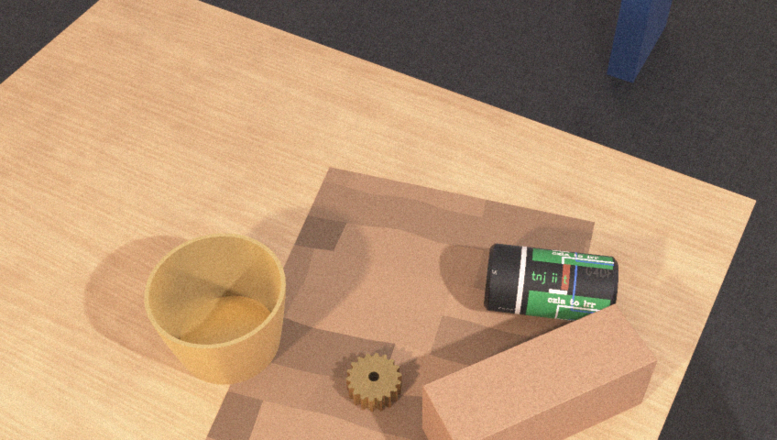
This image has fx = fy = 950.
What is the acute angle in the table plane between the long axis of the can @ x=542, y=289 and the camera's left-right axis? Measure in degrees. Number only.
9
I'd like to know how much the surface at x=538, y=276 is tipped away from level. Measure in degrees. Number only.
27
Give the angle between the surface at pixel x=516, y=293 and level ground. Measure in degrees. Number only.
60
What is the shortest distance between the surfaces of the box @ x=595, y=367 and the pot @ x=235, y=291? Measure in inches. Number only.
6
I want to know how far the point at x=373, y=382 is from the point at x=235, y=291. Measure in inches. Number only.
7
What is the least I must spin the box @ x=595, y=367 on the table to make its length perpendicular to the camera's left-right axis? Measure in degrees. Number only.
67
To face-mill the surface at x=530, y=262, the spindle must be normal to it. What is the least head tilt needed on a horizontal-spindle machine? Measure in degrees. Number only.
87
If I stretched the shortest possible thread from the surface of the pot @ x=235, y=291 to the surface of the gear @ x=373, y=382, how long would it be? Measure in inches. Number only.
3
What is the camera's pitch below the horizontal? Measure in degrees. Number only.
51
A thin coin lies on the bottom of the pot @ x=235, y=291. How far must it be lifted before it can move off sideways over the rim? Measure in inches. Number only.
3
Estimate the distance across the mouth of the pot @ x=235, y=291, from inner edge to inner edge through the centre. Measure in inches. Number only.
5
